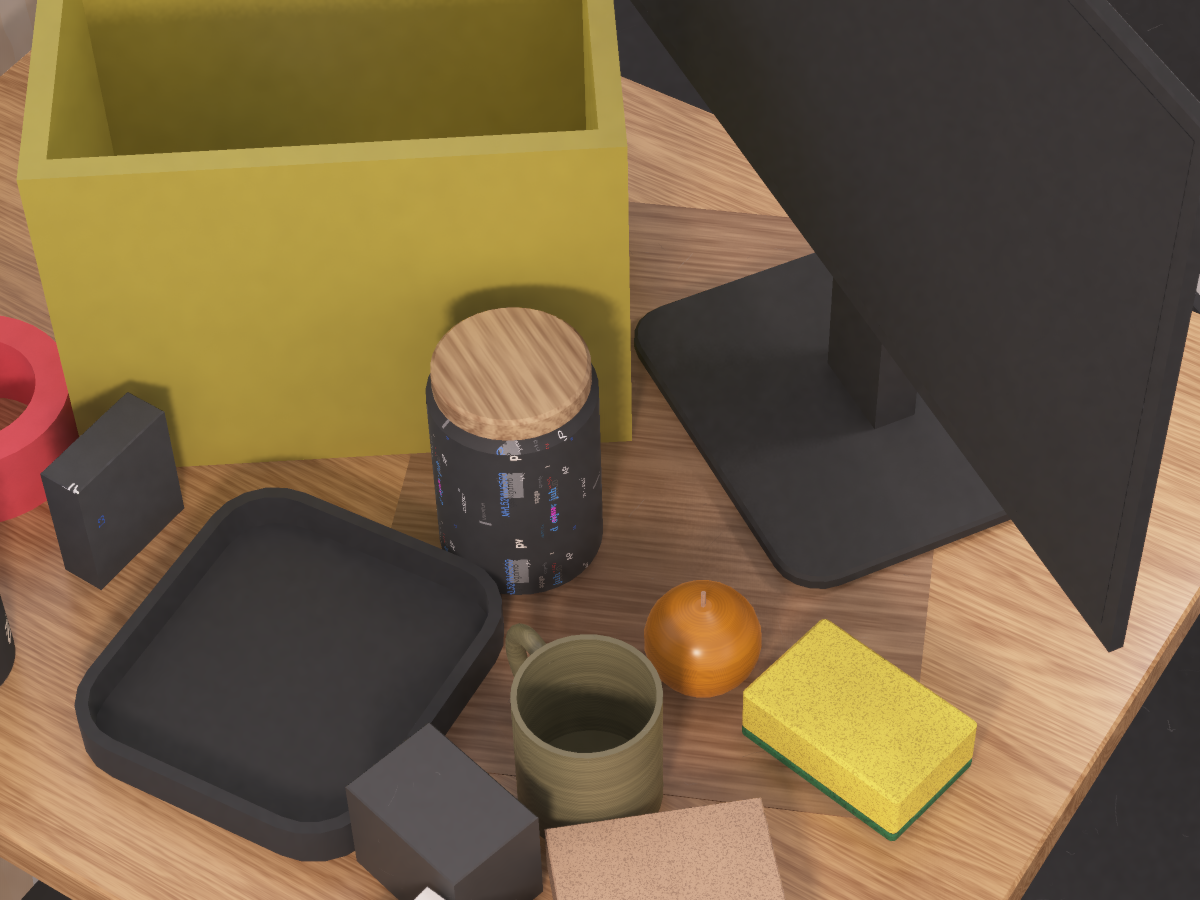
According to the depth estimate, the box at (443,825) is 129 cm from the camera.
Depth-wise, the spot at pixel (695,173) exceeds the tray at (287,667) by 24 cm.
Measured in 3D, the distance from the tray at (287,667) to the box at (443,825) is 18 cm.
